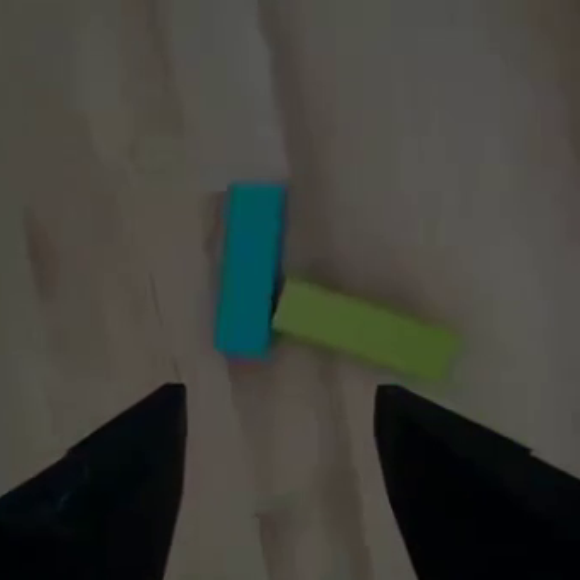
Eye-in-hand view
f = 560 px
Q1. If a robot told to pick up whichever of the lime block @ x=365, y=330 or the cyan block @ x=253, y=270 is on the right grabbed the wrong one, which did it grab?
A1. the cyan block

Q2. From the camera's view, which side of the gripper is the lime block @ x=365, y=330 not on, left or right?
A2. left

